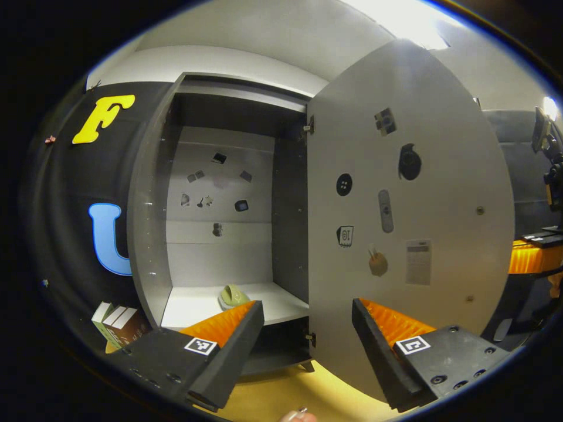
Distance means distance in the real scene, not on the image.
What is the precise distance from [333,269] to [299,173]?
28.5 cm

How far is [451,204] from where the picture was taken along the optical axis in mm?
146

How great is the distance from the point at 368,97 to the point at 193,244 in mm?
635

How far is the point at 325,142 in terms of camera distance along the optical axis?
0.369 metres

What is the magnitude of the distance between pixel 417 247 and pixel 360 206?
0.121m

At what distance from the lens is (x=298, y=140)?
19.40 inches

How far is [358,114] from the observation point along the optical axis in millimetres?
282

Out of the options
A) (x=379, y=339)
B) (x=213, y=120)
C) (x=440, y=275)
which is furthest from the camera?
(x=213, y=120)

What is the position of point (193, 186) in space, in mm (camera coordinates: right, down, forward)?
(-295, -91, 570)

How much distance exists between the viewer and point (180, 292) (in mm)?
469

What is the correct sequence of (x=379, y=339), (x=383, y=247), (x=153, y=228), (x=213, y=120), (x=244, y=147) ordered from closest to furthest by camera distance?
(x=379, y=339) < (x=383, y=247) < (x=153, y=228) < (x=213, y=120) < (x=244, y=147)

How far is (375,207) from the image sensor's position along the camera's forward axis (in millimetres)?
251

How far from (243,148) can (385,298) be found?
66.6 centimetres

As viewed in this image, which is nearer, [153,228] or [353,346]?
[353,346]

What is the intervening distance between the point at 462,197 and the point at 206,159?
0.679 meters

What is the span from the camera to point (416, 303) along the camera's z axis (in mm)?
166

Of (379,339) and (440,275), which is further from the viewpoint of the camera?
(440,275)

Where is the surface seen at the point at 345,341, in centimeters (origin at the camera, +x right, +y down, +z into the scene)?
(11.1, 28.8, 26.2)

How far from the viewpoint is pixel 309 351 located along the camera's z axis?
1.267 feet

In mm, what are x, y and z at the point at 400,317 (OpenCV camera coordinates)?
(78, 84, 88)

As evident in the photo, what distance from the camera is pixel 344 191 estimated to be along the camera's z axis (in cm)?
31.3

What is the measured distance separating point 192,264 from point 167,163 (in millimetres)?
356

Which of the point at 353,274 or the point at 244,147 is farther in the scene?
the point at 244,147
